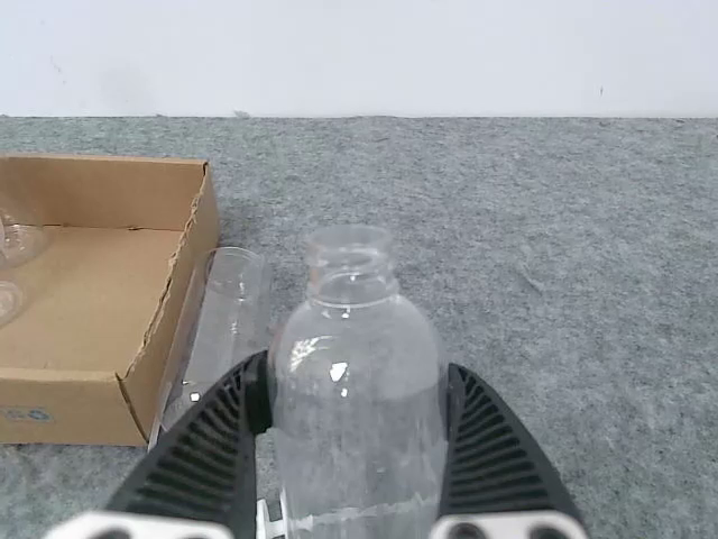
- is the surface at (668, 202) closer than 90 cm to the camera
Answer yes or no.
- Yes
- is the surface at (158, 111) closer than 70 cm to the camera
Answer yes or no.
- Yes
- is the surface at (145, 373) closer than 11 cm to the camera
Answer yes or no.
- No
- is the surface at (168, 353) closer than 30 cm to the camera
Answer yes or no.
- Yes
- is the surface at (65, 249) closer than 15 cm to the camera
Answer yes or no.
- No
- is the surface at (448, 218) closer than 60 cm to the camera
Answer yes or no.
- Yes
